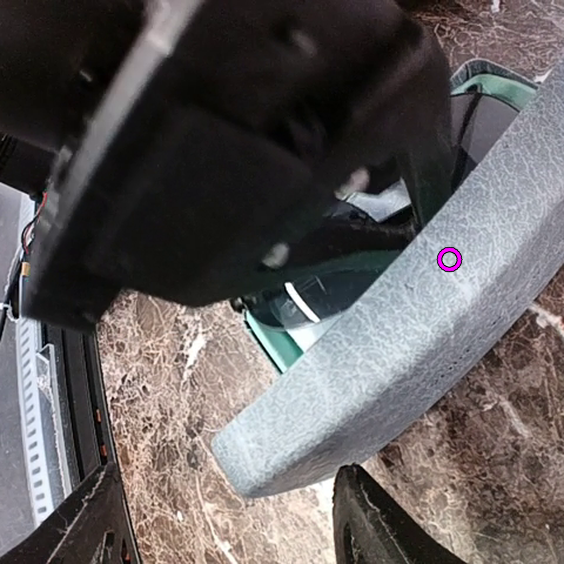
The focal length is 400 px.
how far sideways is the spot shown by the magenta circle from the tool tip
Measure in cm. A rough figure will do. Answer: Right: 4 centimeters.
